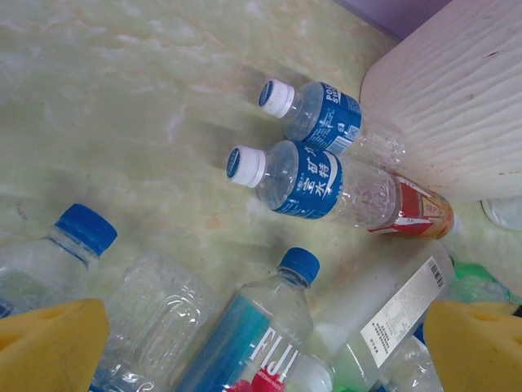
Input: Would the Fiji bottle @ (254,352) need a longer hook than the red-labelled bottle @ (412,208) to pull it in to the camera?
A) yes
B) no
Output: B) no
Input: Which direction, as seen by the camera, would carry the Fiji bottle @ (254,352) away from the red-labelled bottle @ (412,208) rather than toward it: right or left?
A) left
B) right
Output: A) left
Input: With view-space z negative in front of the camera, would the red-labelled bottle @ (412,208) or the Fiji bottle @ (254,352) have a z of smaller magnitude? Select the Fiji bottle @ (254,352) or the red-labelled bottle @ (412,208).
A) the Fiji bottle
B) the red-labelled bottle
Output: A) the Fiji bottle
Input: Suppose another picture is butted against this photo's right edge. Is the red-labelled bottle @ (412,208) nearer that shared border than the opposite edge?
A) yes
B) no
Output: A) yes
